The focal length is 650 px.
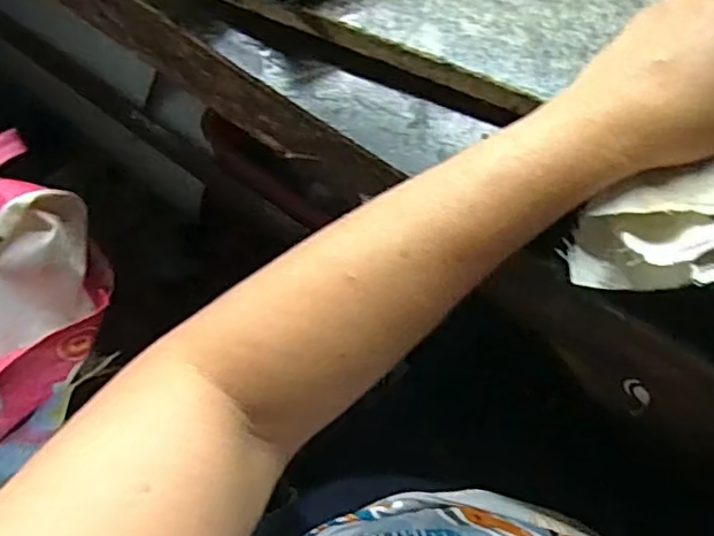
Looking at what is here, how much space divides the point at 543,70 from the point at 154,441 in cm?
26.4

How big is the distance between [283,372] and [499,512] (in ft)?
0.636

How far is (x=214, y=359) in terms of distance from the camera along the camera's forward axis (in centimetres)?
26.3

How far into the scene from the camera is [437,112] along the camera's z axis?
0.362 metres

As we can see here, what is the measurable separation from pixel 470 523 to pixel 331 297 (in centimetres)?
17.2

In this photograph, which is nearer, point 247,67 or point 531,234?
point 531,234

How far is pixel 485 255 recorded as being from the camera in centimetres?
29.4

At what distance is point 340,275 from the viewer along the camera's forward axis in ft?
0.910

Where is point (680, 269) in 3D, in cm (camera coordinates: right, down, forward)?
(14.8, 0.1, 29.2)

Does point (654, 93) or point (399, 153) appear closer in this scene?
point (654, 93)

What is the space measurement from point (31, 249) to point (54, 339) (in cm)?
7.0

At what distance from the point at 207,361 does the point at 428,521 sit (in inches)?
7.54

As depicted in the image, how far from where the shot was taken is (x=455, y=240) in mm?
285

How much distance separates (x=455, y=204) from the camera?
0.285 m

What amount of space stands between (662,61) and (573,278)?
10.8 centimetres

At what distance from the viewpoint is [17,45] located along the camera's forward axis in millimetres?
1123

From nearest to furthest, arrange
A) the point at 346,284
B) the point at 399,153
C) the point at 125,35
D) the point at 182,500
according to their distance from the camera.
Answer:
the point at 182,500 → the point at 346,284 → the point at 399,153 → the point at 125,35

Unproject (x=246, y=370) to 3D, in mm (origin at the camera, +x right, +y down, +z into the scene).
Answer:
(-44, 41, 263)

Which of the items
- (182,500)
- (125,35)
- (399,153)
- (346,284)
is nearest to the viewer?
(182,500)

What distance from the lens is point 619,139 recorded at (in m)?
0.289

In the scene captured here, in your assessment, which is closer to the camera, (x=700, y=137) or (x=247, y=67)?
(x=700, y=137)

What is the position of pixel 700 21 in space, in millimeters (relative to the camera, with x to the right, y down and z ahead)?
(162, -116, 300)

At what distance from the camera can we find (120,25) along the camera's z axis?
464 millimetres
